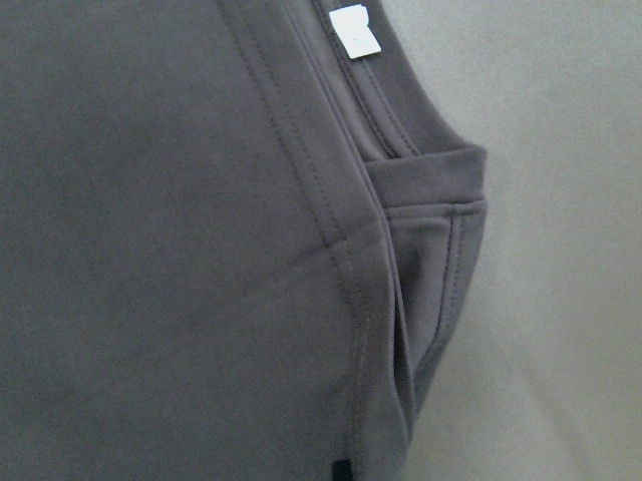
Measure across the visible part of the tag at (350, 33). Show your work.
Physical size ≈ 1.1 cm
Endpoints: (339, 37), (368, 27)
Size in the image = √((368 − 339)² + (37 − 27)²) = 31 px
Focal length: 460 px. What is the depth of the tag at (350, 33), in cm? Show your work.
Distance = focal length × physical size / size in the image = 460 × 1.1 / 31 = 16.3 cm
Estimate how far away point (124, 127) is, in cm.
16.0
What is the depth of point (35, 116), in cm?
16.0
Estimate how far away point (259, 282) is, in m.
0.152
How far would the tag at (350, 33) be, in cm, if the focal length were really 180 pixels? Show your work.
Distance = focal length × physical size / size in the image = 180 × 1.1 / 31 = 6.4 cm
